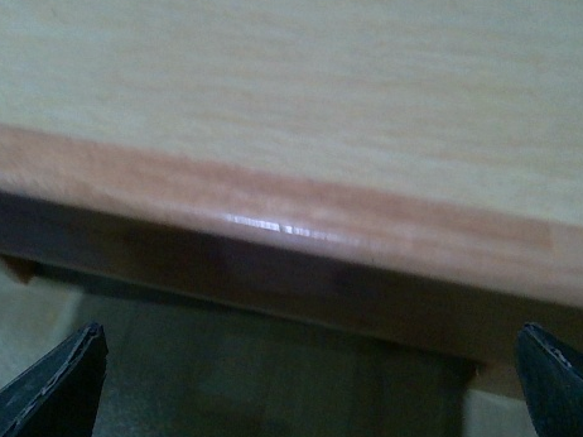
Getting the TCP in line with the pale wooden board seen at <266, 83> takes 0.008m to the left and 0.024m up.
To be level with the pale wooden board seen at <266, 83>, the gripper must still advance 0.108m.
